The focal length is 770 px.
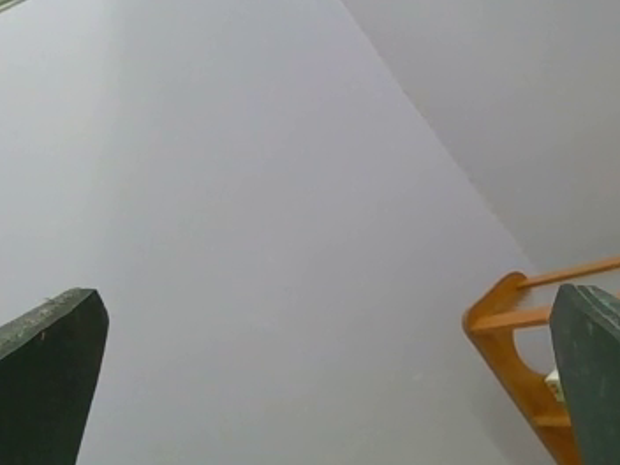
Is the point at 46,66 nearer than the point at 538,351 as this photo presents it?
Yes

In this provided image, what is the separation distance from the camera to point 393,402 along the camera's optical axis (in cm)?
97.2

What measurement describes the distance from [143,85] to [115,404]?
380 millimetres

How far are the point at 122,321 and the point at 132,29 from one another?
14.24 inches

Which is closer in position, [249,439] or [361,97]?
[249,439]

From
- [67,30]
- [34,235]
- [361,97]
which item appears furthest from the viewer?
[361,97]

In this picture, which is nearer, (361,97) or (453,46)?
(453,46)

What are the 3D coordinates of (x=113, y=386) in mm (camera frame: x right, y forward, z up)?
(-217, 874, -171)

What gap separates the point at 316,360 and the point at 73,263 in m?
0.309

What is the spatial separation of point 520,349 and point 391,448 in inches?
9.29

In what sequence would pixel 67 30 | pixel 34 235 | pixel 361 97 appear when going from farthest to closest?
pixel 361 97 → pixel 67 30 → pixel 34 235

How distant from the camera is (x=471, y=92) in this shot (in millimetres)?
944

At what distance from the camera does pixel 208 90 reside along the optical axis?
0.975 metres

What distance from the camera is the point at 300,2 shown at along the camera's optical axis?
1035mm

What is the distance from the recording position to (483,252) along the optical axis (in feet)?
3.464

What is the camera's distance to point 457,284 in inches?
40.69

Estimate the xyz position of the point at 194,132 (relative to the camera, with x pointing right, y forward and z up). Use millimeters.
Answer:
(-141, 959, 124)

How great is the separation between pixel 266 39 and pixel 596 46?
442 mm

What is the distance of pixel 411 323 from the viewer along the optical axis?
100.1cm

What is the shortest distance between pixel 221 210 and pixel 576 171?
1.415 ft

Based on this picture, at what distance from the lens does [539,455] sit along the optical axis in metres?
1.022

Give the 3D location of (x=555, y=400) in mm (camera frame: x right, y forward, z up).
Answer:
(290, 887, -198)

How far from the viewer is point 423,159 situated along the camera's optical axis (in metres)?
1.053
